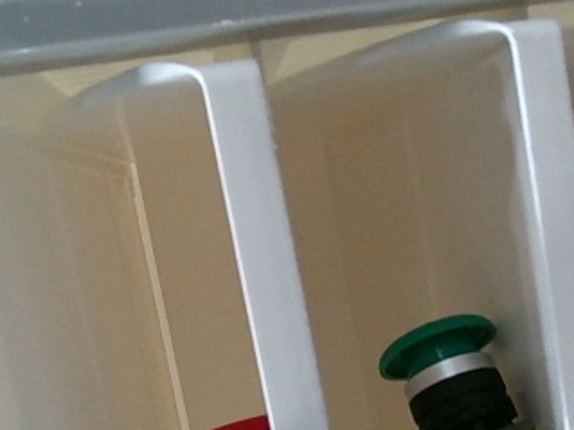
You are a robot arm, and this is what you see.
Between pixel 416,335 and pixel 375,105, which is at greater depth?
Probably pixel 375,105.
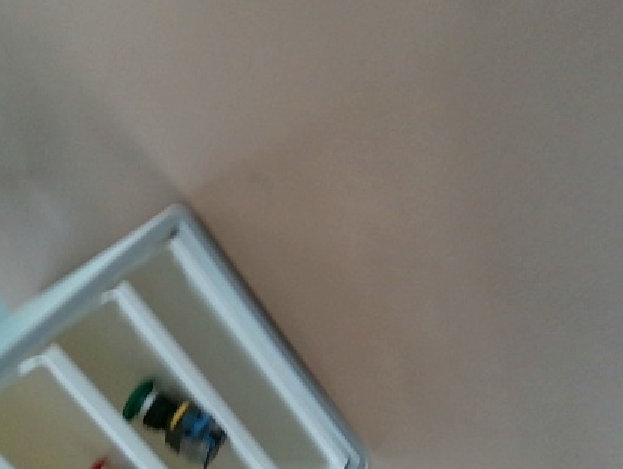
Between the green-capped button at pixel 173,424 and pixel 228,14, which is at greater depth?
Probably the green-capped button at pixel 173,424.
